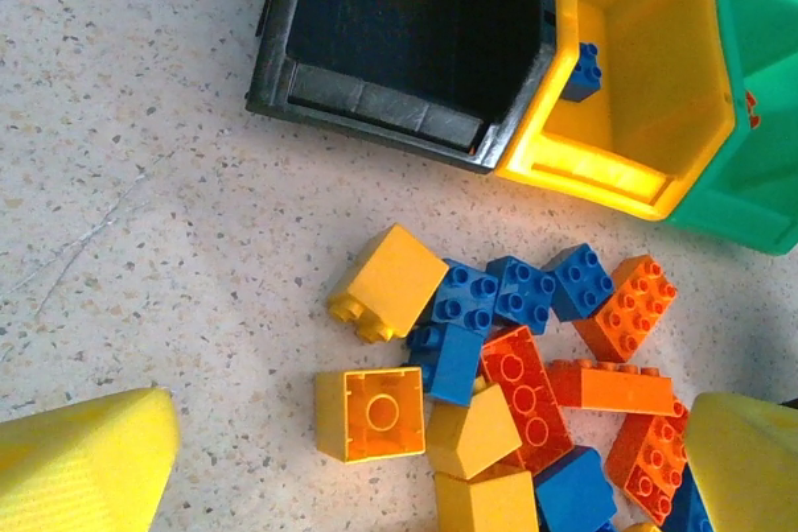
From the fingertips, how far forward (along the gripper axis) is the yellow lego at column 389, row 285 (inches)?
4.4

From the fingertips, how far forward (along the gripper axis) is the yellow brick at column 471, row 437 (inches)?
3.3

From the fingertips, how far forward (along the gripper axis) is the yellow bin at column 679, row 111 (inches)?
9.0

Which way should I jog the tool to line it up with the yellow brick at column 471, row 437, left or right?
right

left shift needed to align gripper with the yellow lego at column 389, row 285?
yes

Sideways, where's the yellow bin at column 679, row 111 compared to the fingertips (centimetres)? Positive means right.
14.3

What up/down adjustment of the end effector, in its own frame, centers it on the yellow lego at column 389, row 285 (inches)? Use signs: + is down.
1.8

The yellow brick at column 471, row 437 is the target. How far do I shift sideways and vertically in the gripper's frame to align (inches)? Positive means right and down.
(0.7, 4.0)

